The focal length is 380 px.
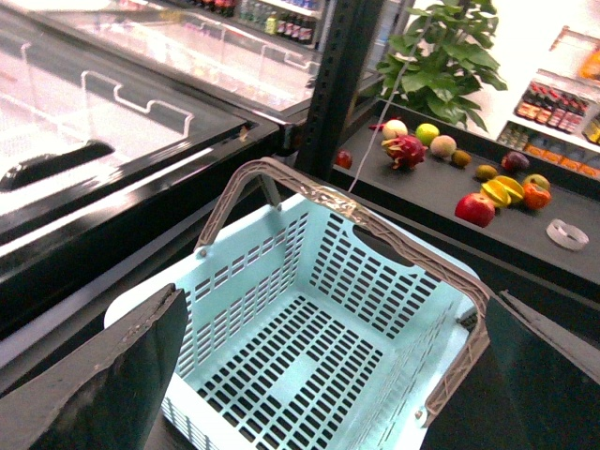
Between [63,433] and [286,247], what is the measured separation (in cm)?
53.7

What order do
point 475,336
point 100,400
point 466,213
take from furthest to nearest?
point 466,213 → point 475,336 → point 100,400

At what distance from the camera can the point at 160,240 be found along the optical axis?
612mm

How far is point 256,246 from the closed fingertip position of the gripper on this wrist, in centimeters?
41.6

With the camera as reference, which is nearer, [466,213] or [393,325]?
[393,325]

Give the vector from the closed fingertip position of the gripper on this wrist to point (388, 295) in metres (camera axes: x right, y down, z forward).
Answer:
(0.134, 0.085, 0.500)

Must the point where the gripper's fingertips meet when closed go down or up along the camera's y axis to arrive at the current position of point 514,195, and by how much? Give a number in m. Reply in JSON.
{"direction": "up", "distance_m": 0.130}

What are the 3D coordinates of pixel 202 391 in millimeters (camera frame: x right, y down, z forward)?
(-130, 216, 497)

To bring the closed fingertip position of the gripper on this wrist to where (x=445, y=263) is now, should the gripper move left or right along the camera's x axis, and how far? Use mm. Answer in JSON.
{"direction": "right", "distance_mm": 113}

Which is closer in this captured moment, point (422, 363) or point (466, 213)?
point (422, 363)

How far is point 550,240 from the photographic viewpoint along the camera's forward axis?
3.541 ft

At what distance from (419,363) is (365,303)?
193 millimetres

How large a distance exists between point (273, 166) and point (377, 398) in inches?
13.59

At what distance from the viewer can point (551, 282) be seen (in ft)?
2.820

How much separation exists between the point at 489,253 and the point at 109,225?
32.21 inches

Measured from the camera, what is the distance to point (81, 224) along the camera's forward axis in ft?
1.545

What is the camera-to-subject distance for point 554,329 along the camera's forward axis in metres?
0.082

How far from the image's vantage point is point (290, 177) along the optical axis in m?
0.373

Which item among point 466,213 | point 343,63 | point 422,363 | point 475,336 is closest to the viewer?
point 475,336

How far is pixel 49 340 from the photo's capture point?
0.426 metres

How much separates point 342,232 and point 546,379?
1.734 feet

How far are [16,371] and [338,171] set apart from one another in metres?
0.755

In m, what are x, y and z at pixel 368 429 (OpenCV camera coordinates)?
(0.079, 0.229, 0.425)

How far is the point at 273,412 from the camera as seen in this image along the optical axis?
49.7 centimetres

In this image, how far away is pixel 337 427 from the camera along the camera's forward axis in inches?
19.61

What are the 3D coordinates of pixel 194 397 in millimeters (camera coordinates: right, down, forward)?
(-87, 138, 307)
